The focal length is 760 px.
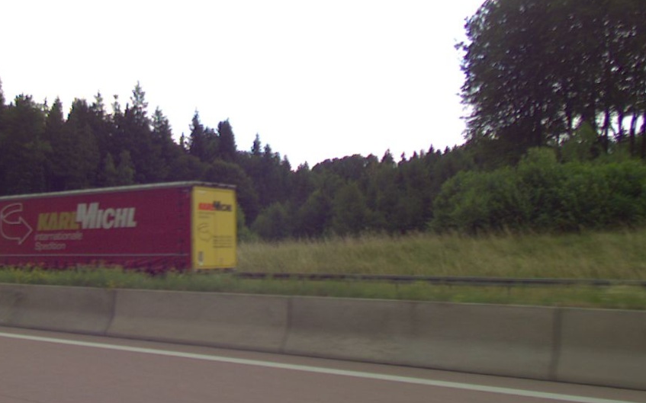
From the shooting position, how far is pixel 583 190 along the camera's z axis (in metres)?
36.6

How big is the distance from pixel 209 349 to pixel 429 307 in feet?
10.2

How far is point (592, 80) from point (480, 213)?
54805 mm

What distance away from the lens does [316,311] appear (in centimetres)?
1076

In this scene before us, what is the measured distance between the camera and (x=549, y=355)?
9.26 meters

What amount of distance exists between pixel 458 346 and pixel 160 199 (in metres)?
18.9

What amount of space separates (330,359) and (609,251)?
80.3ft

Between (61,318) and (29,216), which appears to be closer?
(61,318)

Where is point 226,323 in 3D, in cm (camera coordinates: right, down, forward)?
(-146, 179, 1141)

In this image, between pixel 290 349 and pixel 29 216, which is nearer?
pixel 290 349

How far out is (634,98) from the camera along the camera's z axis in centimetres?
8342

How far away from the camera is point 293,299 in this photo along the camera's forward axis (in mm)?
10955

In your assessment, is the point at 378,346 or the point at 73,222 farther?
the point at 73,222

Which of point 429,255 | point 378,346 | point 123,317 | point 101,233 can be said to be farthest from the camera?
point 429,255

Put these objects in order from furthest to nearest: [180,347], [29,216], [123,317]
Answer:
1. [29,216]
2. [123,317]
3. [180,347]

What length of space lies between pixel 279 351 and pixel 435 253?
25.7m

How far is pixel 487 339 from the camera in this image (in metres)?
9.65

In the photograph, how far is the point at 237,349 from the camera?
35.8ft

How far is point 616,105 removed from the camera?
3444 inches

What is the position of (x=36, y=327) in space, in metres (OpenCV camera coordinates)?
(-5.23, 2.26, 13.22)

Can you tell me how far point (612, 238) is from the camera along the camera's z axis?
33.4 m

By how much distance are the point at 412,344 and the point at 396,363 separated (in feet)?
1.13

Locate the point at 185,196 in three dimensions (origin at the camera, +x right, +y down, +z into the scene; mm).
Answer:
(-4814, -162, 26451)
